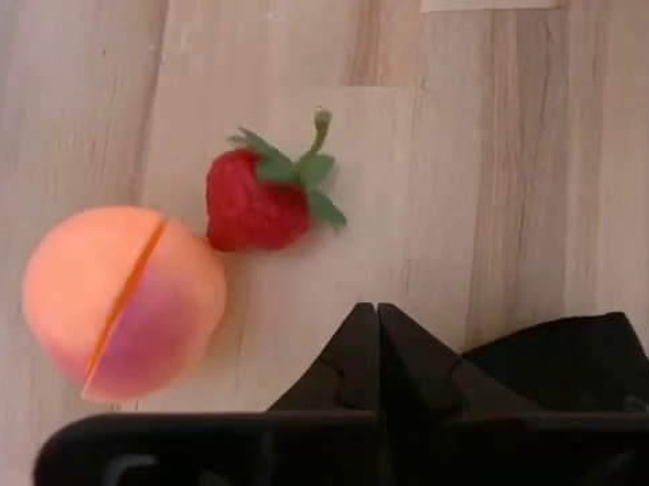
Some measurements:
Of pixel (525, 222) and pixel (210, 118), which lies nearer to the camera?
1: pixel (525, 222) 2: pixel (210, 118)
1: pixel (525, 222)
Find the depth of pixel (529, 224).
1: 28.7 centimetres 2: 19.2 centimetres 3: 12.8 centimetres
3: 12.8 centimetres
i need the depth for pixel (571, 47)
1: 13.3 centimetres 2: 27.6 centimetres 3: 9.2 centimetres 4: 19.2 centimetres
1: 13.3 centimetres
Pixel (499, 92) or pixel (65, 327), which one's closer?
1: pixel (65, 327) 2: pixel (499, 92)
1: pixel (65, 327)
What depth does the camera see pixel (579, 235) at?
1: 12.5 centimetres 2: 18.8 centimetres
1: 12.5 centimetres
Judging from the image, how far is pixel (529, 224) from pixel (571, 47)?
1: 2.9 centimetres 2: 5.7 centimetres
2: 5.7 centimetres
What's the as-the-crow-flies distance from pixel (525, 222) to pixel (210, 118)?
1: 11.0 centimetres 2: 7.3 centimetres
1: 11.0 centimetres
